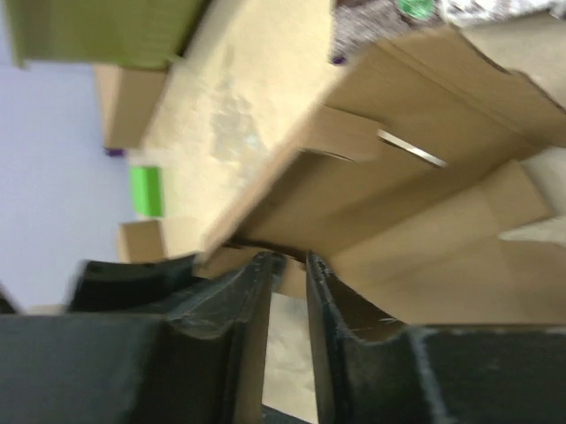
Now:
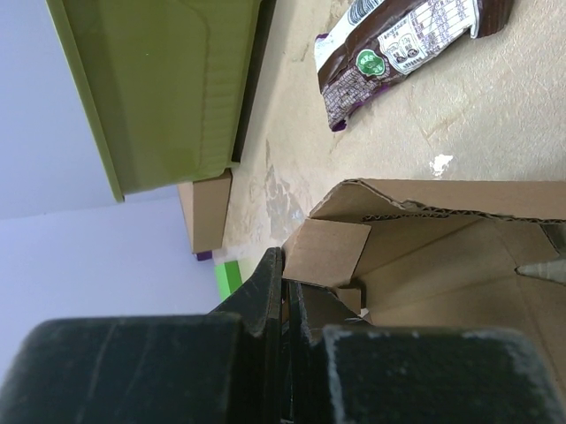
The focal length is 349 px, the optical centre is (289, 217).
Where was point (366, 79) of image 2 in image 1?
[400, 18]
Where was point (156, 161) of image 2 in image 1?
[81, 29]
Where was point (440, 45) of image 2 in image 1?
[513, 11]
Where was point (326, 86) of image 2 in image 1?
[342, 7]
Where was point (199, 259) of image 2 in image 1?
[108, 154]
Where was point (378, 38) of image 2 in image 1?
out of view
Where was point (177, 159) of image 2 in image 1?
[110, 34]
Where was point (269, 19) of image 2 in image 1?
out of view
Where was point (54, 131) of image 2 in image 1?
out of view
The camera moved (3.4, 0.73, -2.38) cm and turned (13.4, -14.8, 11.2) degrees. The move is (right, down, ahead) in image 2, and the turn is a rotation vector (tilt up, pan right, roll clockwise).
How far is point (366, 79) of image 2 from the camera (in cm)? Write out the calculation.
In image 1: (400, 18)
Lens distortion: small
With the camera's turn undone = (400, 18) rotated by (-13.4, 14.8, -11.2) degrees = (456, 75)
Disparity in x = 456 - 366 = 90 px
Pixels from centre = 456 - 289 = 167 px
Depth = (focal length * move right - pixels from centre * move ahead) / disparity = (349 * 3.4 - 167 * (-2.38)) / 90 = (1186.6 - (-397.46)) / 90 = 1584.06 / 90 = 17.6 cm
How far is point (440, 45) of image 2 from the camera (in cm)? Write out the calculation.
In image 1: (513, 11)
Lens distortion: small
With the camera's turn undone = (513, 11) rotated by (-13.4, 14.8, -11.2) degrees = (581, 31)
Disparity in x = 581 - 440 = 141 px
Pixels from centre = 581 - 289 = 292 px
Depth = (focal length * move right - pixels from centre * move ahead) / disparity = (349 * 3.4 - 292 * (-2.38)) / 141 = (1186.6 - (-694.96)) / 141 = 1881.56 / 141 = 13.3 cm
